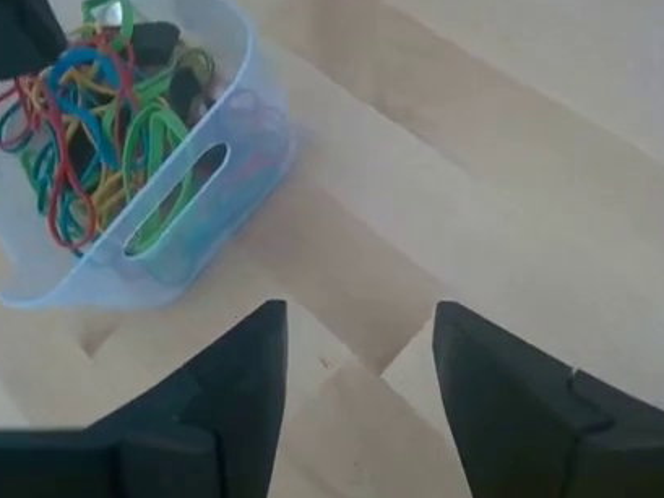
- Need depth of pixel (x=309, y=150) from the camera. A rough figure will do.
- Roughly 0.26 m
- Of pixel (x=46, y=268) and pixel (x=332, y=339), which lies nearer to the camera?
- Pixel (x=332, y=339)
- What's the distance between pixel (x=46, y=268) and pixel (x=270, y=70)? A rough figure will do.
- Roughly 0.16 m
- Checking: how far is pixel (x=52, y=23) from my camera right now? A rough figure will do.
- Roughly 0.21 m
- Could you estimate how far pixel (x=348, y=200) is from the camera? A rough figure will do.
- Roughly 0.25 m
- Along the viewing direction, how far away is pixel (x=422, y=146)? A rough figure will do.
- Roughly 0.24 m
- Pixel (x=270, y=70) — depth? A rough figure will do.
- Roughly 0.28 m
